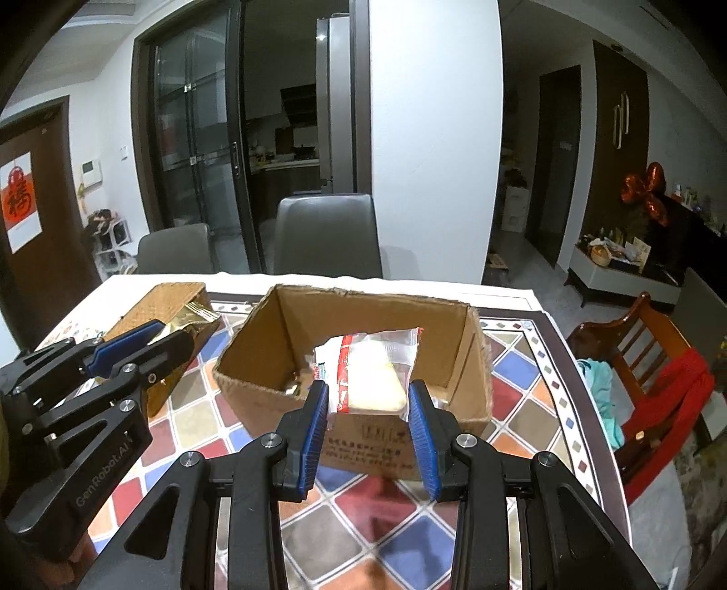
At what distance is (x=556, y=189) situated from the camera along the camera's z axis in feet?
7.21

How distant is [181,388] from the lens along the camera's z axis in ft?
1.23

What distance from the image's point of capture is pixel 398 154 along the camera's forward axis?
3.660ft

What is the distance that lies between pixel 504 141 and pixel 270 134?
3.12 metres

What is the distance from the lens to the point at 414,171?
45.46 inches

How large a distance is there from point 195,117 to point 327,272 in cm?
135.5

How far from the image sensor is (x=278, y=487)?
63 mm

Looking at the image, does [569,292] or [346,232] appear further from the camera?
[569,292]

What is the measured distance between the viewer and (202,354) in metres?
0.44

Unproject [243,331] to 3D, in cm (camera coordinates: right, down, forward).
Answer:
(-12.5, 2.0, 26.3)

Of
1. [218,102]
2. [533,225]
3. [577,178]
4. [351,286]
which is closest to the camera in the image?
[351,286]

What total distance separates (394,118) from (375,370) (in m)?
1.26

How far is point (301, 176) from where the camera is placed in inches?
121.27

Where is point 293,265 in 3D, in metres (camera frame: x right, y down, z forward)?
(-0.279, -0.178, 1.020)

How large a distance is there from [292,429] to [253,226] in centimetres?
169.2

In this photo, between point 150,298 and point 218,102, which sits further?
point 218,102

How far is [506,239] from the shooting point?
2.90 metres

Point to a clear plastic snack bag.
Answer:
(375,370)
